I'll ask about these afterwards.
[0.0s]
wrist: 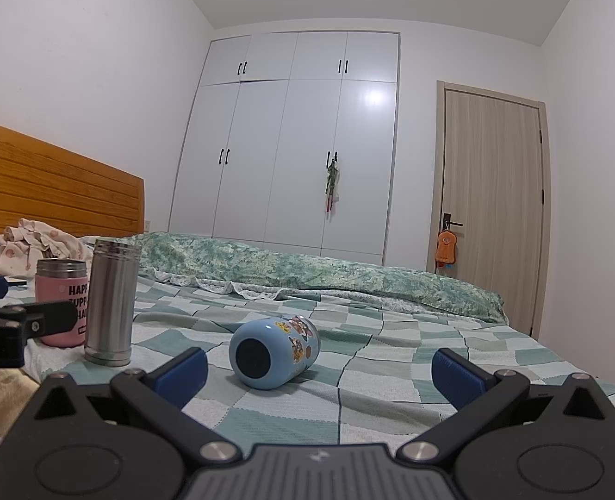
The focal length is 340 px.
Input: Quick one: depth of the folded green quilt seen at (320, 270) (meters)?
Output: Around 1.23 meters
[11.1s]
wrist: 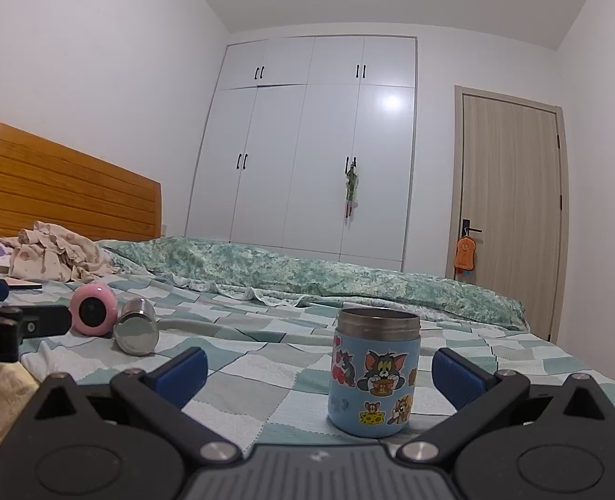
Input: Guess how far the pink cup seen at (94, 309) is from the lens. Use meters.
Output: Around 0.44 meters
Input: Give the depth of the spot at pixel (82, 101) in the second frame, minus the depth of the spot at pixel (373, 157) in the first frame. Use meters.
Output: -0.84 meters
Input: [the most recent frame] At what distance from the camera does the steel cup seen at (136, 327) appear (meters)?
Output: Around 0.42 meters
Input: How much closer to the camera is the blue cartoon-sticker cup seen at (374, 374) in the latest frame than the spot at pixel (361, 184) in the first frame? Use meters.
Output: 2.09 meters
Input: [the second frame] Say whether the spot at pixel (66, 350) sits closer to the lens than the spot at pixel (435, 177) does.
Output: Yep
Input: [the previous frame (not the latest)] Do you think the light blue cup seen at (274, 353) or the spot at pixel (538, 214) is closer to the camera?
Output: The light blue cup seen at (274, 353)
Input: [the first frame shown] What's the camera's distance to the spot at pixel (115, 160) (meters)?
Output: Around 1.99 meters
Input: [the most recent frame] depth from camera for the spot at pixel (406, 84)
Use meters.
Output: Around 2.35 meters
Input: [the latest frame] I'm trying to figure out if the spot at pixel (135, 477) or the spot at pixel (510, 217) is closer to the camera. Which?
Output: The spot at pixel (135, 477)
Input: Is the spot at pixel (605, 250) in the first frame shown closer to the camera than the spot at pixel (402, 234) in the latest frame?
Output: Yep
